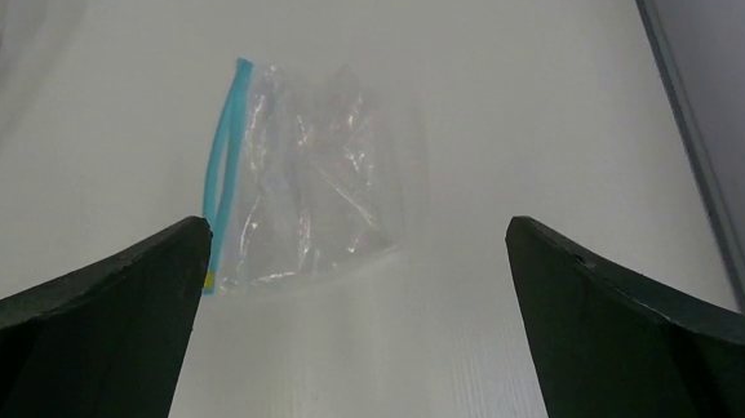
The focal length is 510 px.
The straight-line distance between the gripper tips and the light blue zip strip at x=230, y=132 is 0.393 m.
